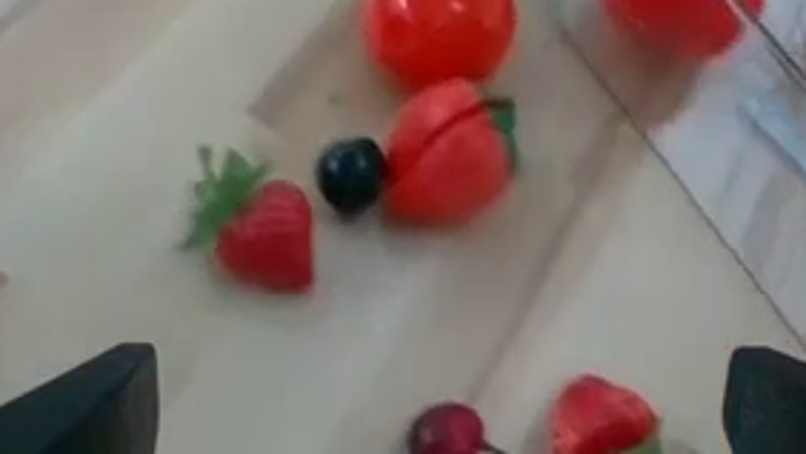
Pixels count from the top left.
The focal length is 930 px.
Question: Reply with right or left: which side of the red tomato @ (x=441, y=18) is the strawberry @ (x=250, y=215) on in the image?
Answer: Left.

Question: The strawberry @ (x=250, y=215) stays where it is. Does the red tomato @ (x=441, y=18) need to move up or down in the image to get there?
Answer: Down.

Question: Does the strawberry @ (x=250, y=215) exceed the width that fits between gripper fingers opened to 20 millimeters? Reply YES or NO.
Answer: YES.

